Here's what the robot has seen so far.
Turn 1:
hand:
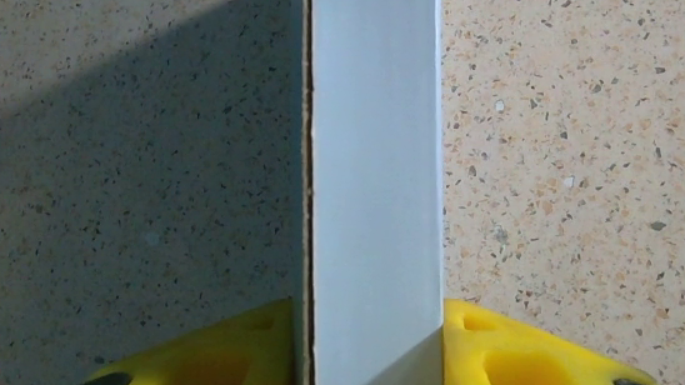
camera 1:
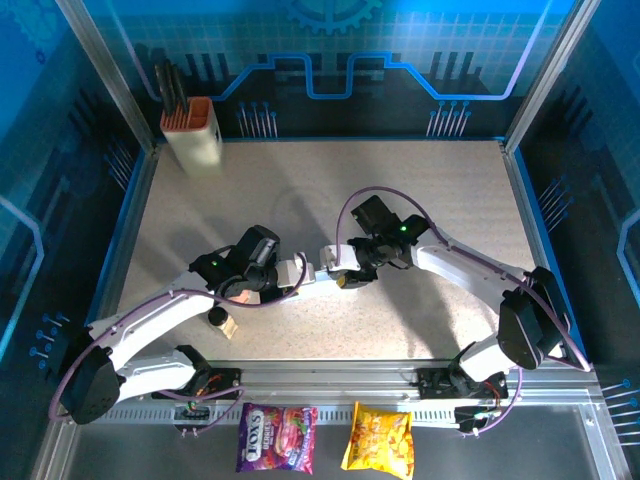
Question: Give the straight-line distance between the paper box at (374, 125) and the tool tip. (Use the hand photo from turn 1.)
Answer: It measures 4.2 centimeters.

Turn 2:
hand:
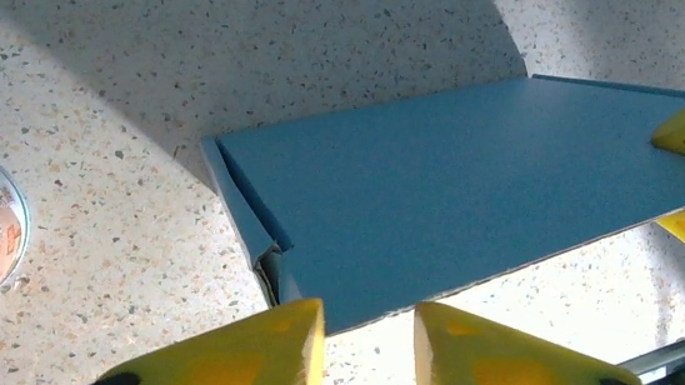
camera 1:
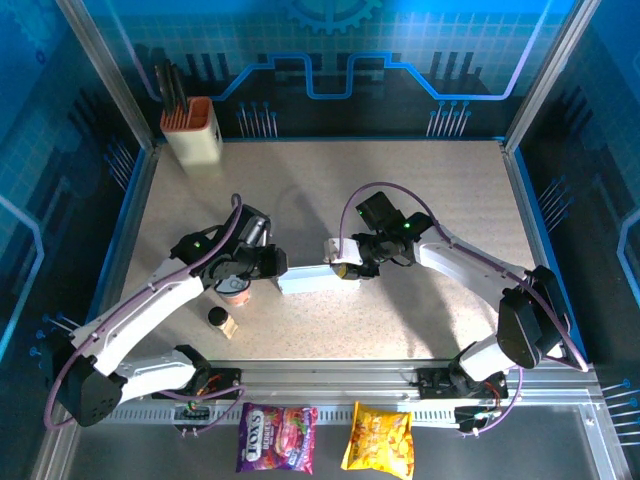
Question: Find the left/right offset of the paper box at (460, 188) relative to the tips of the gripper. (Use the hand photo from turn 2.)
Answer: About 2.9 centimeters to the right.

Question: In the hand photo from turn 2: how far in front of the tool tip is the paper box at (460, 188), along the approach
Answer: 6.4 centimeters forward.

